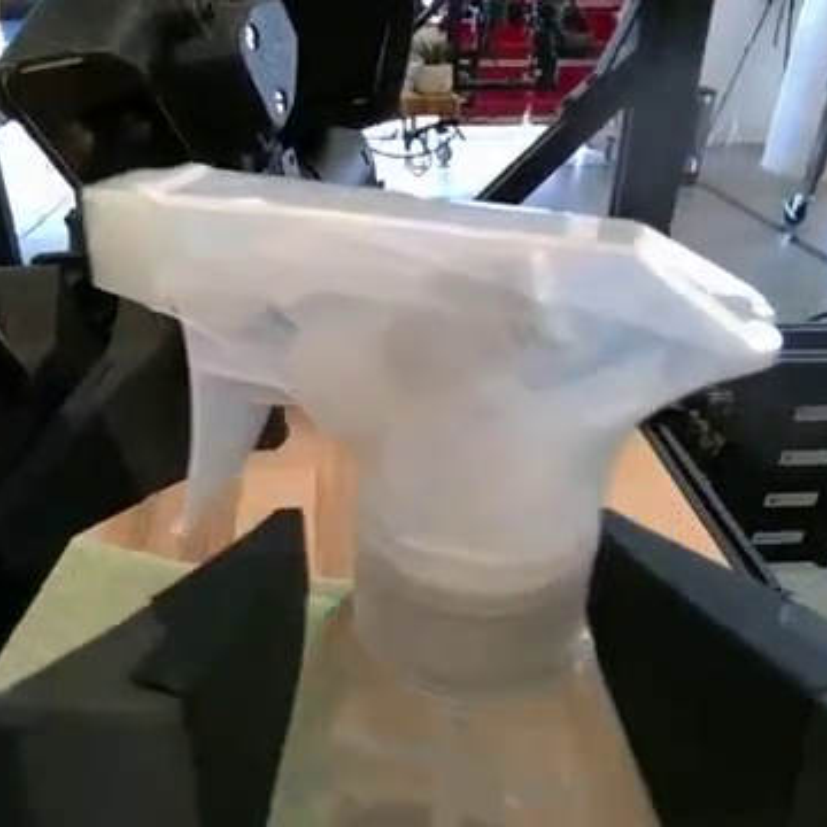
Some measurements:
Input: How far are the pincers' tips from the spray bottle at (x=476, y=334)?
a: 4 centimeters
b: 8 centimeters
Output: a: 4 centimeters
